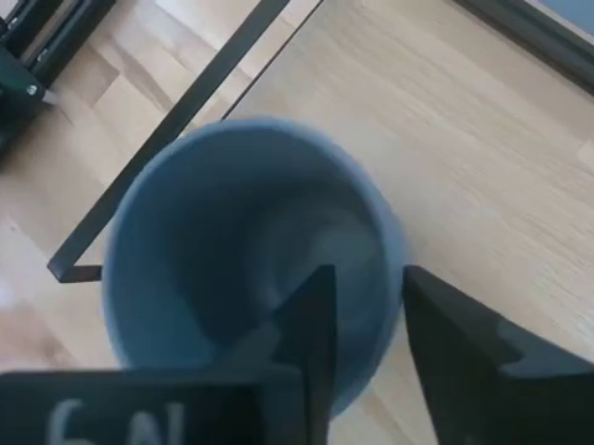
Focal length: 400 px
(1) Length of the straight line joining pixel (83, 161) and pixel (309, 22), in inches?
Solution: 12.1 in
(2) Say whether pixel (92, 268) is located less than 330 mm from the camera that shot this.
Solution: yes
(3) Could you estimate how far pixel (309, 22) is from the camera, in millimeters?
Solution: 207 mm
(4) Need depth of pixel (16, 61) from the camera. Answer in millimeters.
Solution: 416 mm
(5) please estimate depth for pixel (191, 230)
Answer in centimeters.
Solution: 14.8 cm
